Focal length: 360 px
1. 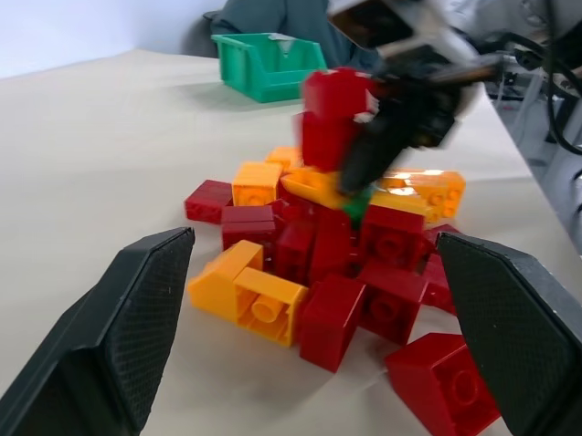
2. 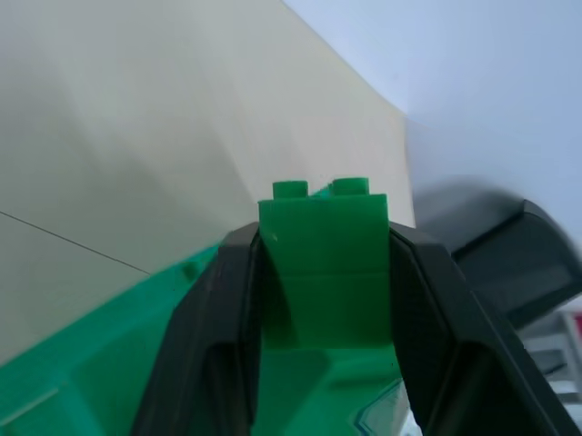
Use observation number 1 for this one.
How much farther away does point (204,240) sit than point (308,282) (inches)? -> 2.0 inches
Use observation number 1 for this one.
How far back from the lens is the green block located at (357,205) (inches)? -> 8.6 inches
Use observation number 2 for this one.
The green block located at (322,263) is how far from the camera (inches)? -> 3.1 inches
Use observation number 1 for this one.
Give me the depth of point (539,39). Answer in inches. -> 9.8 inches
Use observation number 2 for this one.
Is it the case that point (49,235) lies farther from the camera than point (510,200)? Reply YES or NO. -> NO
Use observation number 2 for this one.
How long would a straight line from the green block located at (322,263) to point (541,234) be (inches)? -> 36.8 inches
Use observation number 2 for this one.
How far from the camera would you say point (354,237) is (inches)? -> 3.1 inches
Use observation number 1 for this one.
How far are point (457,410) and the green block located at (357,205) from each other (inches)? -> 4.7 inches
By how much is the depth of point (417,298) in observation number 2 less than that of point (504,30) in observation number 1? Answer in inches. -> 7.1 inches
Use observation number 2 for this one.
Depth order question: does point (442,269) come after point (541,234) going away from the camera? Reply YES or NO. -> NO
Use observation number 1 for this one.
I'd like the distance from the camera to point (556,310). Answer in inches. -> 2.4 inches
